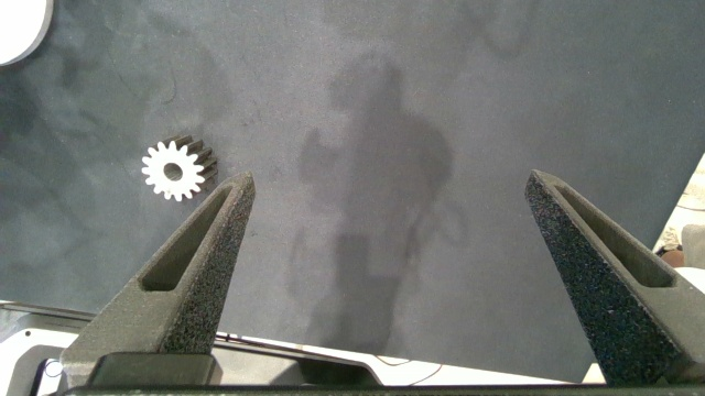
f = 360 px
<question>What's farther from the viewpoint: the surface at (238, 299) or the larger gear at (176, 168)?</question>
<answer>Looks like the surface at (238, 299).</answer>
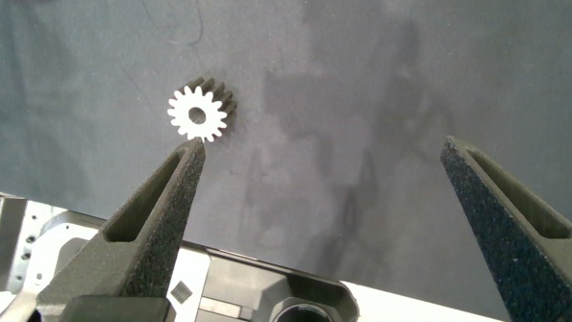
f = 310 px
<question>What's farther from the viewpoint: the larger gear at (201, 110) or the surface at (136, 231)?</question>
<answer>Looks like the larger gear at (201, 110).</answer>
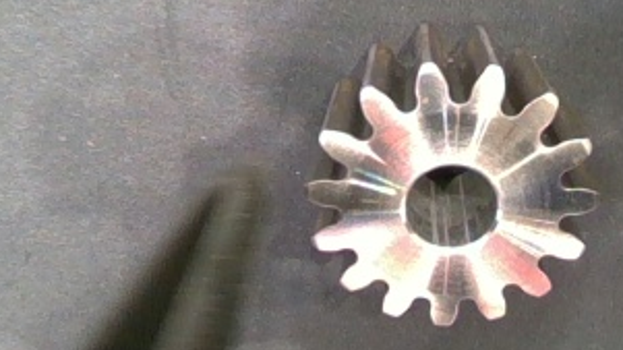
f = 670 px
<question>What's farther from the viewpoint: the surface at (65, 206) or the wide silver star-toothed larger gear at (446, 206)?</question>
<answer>Looks like the surface at (65, 206).</answer>
